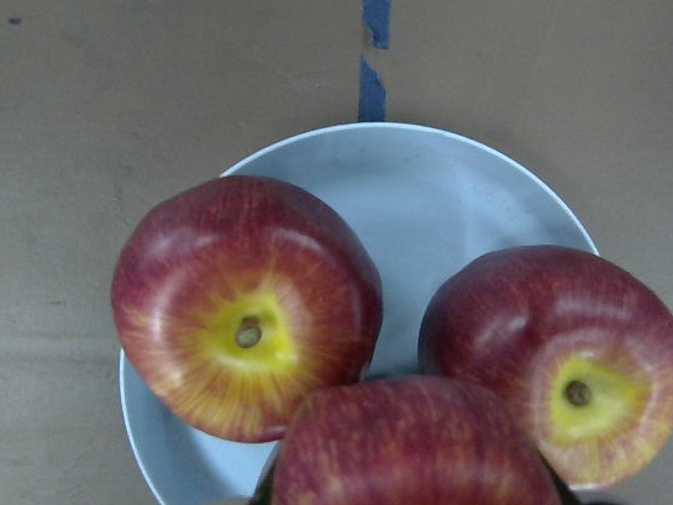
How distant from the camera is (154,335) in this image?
15.0 centimetres

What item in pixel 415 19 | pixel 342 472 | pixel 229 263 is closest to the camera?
pixel 342 472

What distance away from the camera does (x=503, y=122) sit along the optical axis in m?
0.211

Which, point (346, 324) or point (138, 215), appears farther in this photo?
point (138, 215)

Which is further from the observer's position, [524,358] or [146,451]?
[146,451]

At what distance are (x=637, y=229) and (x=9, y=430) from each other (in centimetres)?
25.7

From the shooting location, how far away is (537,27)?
0.675 ft

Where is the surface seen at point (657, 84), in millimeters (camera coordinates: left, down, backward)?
(-121, -64, -209)

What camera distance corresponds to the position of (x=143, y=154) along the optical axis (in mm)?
211

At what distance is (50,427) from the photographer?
22.7 centimetres

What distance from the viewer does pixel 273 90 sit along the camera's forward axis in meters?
0.208

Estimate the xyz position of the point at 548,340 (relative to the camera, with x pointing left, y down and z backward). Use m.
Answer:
(-0.057, 0.023, -0.150)

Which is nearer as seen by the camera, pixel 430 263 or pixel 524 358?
pixel 524 358

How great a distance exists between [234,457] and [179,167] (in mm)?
112

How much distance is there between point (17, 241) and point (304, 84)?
120mm

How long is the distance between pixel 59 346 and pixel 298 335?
12.0cm

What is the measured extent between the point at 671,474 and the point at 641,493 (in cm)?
1.5

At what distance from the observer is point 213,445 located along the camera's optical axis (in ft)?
0.725

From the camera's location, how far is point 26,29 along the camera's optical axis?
0.204 meters

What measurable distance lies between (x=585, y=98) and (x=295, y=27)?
111mm

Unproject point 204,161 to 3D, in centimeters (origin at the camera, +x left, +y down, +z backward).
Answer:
(4.8, -3.4, -21.2)

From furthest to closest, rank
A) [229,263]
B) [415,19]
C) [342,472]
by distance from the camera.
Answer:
[415,19]
[229,263]
[342,472]

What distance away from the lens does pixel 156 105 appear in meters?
0.209
